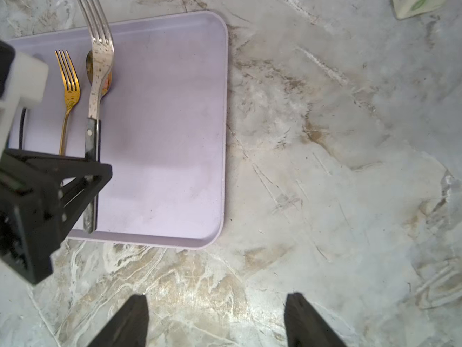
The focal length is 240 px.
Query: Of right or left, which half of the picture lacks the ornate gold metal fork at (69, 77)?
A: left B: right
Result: B
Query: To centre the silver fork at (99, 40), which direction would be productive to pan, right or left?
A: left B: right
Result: A
